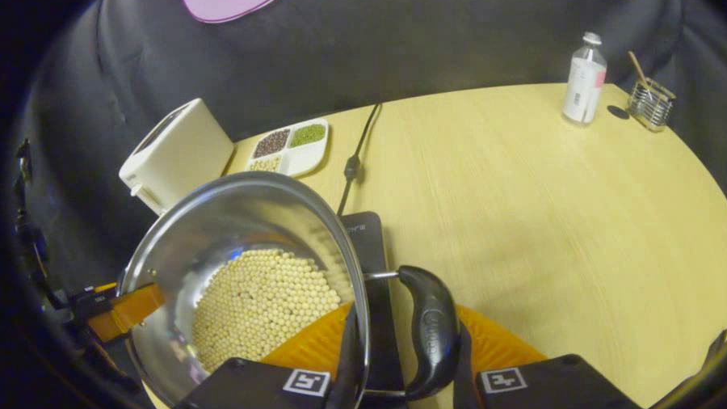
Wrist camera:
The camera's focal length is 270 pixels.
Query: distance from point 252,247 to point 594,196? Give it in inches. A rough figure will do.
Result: About 16 inches.
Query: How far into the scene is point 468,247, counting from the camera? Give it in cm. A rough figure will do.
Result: The depth is 26 centimetres.
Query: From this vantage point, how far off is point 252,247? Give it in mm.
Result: 243 millimetres or so.
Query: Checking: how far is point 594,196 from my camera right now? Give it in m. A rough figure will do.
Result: Around 0.24 metres.
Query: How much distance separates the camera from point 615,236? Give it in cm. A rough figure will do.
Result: It's 20 centimetres away.
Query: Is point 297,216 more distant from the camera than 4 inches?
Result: Yes
